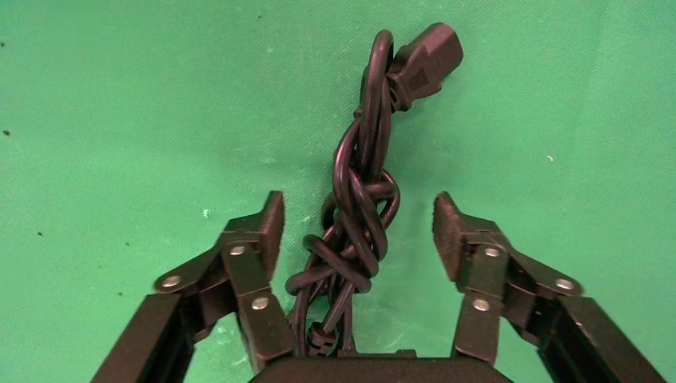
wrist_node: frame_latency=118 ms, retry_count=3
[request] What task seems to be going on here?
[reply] The gripper seems to be getting ready to pick up the bundled black cord.
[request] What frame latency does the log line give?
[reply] The log line gives a frame latency of 118 ms.
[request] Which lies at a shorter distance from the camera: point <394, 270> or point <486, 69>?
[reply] Point <486, 69>
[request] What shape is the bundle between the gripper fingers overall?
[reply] Long, narrow and twisted
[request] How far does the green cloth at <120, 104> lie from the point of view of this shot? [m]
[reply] 0.17 metres
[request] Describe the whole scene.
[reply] A black power cord, looped and wrapped around itself, lies on a green surface dotted with small specks. Two dark gripper fingers with visible screws reach in from the bottom, one on each side of the cord.
